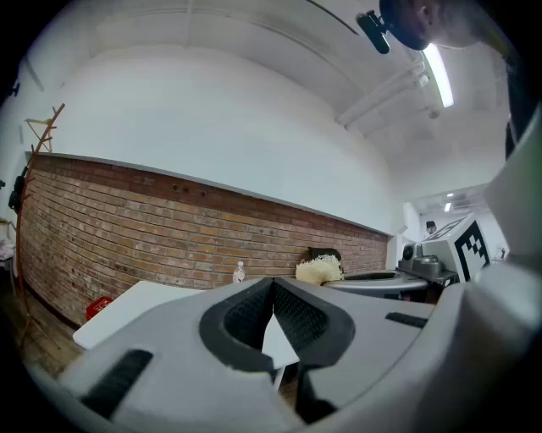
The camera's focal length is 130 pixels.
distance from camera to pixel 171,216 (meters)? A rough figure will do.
Maybe 0.68 meters.
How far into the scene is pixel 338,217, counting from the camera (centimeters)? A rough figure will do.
I'd estimate 113 centimeters.
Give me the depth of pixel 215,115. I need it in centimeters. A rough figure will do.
Depth: 72 centimeters.
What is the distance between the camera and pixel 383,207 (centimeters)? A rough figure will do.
I'd estimate 162 centimeters.
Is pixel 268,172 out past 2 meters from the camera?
no
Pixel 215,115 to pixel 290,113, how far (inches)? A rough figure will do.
28 inches
